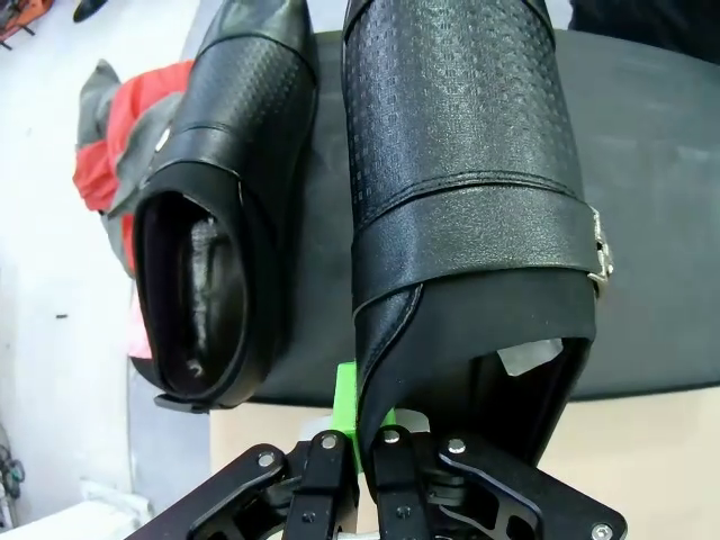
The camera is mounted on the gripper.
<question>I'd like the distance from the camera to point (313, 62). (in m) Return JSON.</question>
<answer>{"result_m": 0.221}</answer>
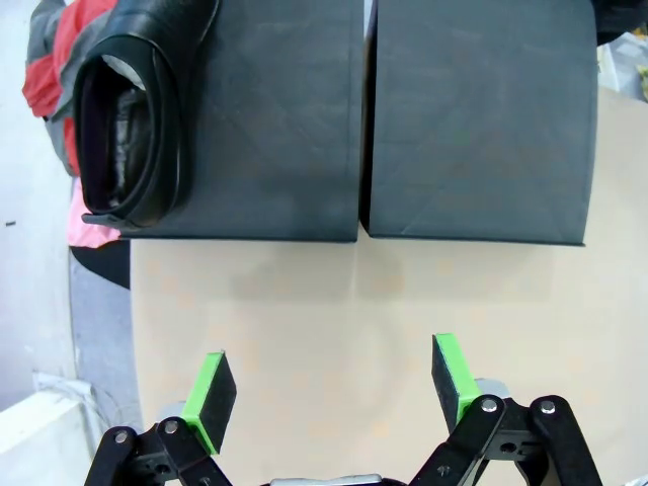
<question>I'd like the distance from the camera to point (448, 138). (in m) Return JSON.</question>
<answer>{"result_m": 0.275}</answer>
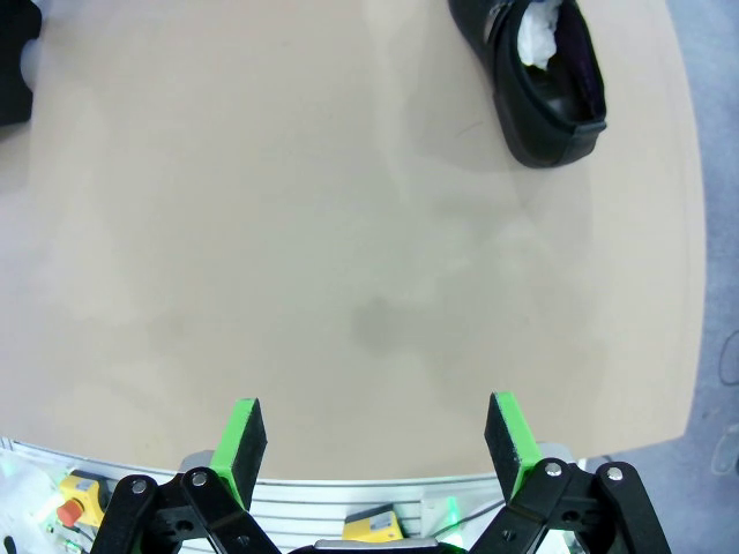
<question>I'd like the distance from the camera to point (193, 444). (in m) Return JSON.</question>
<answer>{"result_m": 0.378}</answer>
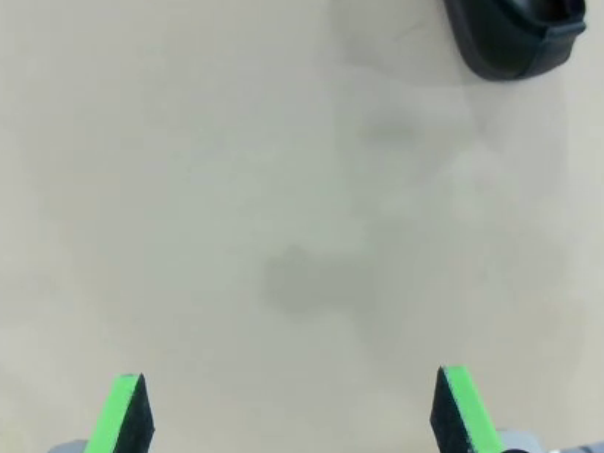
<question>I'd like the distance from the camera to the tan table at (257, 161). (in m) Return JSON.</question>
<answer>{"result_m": 0.349}</answer>
